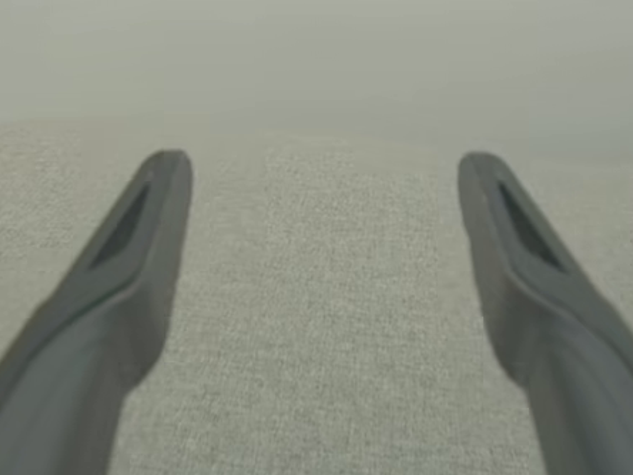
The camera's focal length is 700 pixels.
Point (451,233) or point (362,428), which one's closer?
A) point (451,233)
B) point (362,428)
B) point (362,428)
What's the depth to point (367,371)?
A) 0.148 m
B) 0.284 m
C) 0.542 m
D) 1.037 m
B) 0.284 m
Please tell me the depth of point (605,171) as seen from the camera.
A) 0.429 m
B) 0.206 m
A) 0.429 m
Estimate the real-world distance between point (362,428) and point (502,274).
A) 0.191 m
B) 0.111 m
A) 0.191 m
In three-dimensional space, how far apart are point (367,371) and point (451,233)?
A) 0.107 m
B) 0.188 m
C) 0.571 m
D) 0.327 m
A) 0.107 m
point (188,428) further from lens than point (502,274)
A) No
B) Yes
B) Yes
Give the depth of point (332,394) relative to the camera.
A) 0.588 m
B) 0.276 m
B) 0.276 m
